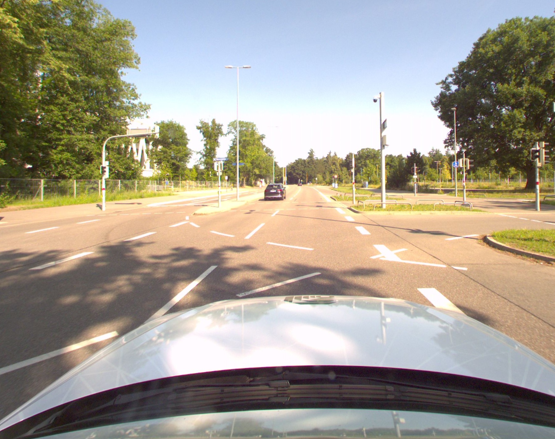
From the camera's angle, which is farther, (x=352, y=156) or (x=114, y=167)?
(x=114, y=167)

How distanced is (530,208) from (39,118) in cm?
4169

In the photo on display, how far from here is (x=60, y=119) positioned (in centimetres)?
3033

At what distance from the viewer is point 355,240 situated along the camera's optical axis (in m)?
7.90

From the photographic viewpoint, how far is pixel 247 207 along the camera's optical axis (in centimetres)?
2147

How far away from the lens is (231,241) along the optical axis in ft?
27.6

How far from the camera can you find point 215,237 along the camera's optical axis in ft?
30.4

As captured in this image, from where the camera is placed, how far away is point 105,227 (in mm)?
12966

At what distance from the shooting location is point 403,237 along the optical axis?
26.2 feet

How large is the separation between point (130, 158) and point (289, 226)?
1359 inches

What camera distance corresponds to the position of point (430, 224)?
10373 millimetres

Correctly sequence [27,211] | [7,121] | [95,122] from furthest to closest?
[95,122] → [7,121] → [27,211]

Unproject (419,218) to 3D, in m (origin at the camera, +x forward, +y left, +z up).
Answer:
(12.22, -5.92, 0.06)

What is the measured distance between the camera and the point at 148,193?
1731 inches

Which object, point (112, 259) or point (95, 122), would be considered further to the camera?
point (95, 122)

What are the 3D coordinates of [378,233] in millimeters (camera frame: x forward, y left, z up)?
(8712, -2962, -379)

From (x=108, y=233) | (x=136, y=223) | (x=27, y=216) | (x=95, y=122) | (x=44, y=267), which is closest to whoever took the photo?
(x=44, y=267)

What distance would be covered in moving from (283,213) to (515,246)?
35.0 ft

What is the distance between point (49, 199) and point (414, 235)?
101ft

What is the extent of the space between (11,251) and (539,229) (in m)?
14.1

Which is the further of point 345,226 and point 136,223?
point 136,223

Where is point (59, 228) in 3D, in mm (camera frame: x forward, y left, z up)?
(13308, 8650, -273)

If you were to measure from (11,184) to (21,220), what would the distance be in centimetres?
1270
